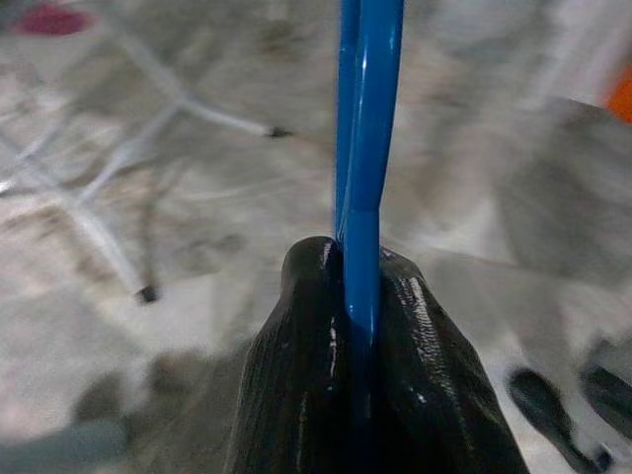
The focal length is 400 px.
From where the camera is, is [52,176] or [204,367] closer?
[204,367]

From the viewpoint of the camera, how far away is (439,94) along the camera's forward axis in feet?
3.31

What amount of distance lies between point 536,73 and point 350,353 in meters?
1.17

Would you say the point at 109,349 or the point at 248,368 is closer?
the point at 248,368

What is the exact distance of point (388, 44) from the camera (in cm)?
6.3

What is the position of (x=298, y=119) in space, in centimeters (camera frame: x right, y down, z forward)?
(-5.2, -29.2, 101.3)

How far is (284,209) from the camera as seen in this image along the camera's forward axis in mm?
909

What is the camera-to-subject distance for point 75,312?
0.87 metres

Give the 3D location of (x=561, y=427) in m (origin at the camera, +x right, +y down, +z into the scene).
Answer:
(0.390, 0.308, 0.646)

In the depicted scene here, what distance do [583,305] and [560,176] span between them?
295mm

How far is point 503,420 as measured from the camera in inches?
2.39

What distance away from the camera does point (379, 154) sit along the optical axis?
66 mm

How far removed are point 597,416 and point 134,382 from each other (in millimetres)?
770

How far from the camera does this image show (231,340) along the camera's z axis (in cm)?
81.1

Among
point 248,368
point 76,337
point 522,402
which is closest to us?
point 248,368

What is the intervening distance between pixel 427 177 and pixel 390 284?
88.9 centimetres

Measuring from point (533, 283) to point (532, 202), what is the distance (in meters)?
0.19

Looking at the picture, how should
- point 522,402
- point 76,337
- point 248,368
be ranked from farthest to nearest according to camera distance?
1. point 76,337
2. point 522,402
3. point 248,368

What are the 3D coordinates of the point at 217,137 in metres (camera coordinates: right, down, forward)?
(-0.257, -0.249, 1.019)

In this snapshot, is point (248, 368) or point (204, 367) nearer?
point (248, 368)

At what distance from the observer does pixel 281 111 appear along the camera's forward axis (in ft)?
3.39

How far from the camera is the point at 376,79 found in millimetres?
63

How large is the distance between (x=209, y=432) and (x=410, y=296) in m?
0.80
